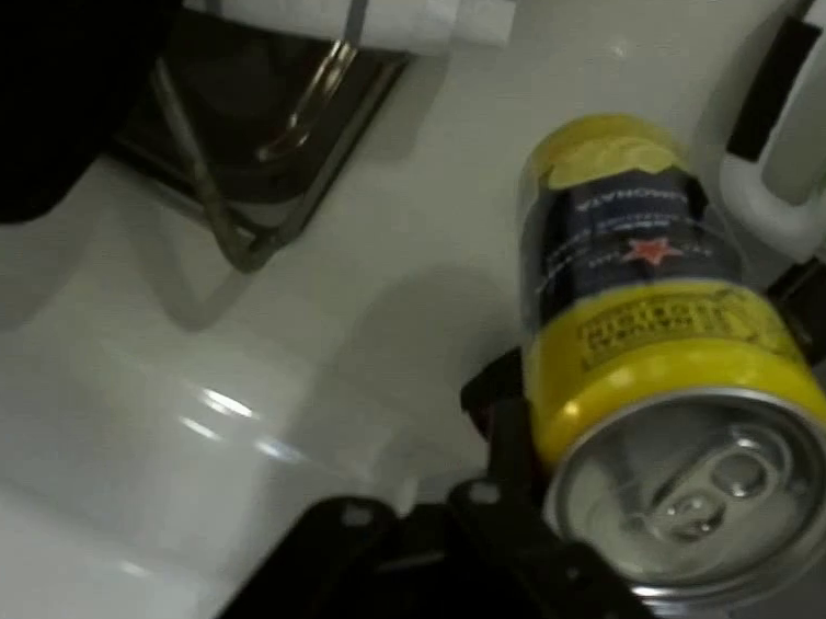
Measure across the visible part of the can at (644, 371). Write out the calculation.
Physical size ≈ 5.1 cm
Edges: (533, 437), (766, 301)
Size in pixels = √((766 − 533)² + (437 − 301)²) = 270 px
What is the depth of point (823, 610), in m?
0.36
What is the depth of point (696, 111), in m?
0.29
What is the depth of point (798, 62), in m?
0.26
